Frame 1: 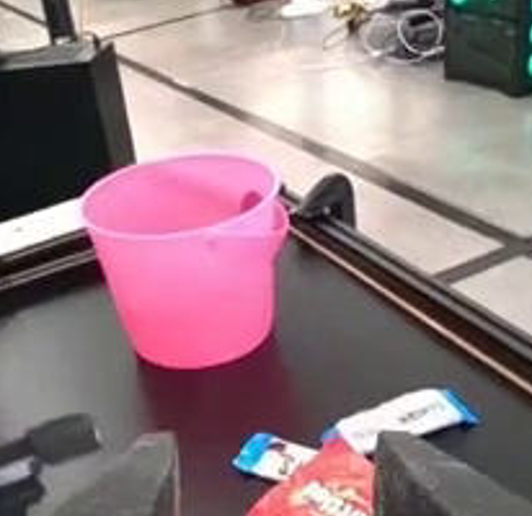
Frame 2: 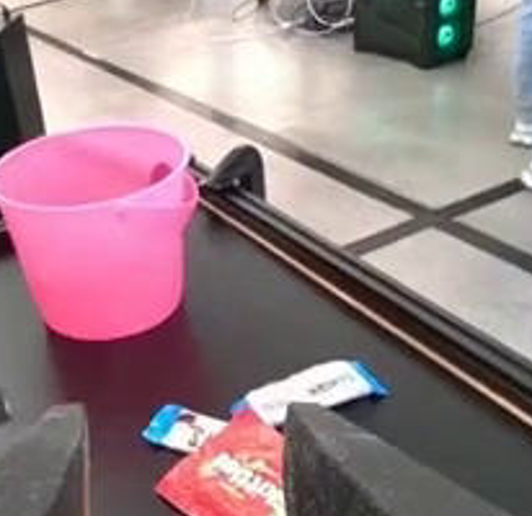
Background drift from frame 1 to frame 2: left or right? Left.
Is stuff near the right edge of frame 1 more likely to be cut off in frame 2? No.
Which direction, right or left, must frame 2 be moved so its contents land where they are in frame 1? Right.
